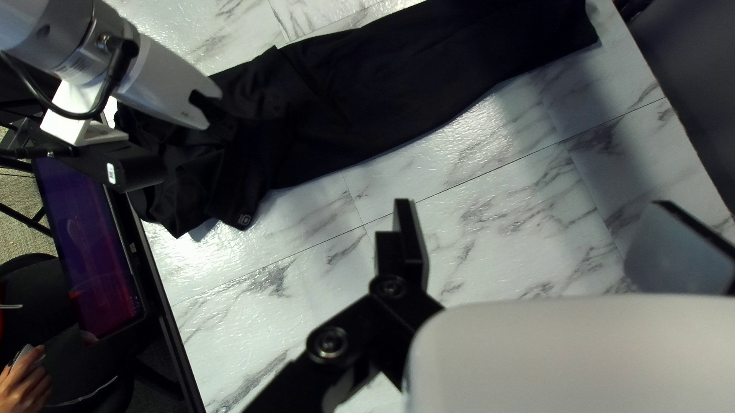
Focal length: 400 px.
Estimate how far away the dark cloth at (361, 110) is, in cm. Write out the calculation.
Actual size ~ 19.7 cm
Endpoints: (332, 34), (379, 154)
Size in the image = sqrt((379 - 332)**2 + (154 - 34)**2) = 129 px
Depth = focal length * actual size / size in the image = 400 * 19.7 / 129 = 61.1 cm
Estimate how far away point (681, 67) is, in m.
0.548
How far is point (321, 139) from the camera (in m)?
0.574
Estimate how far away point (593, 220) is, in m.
0.555
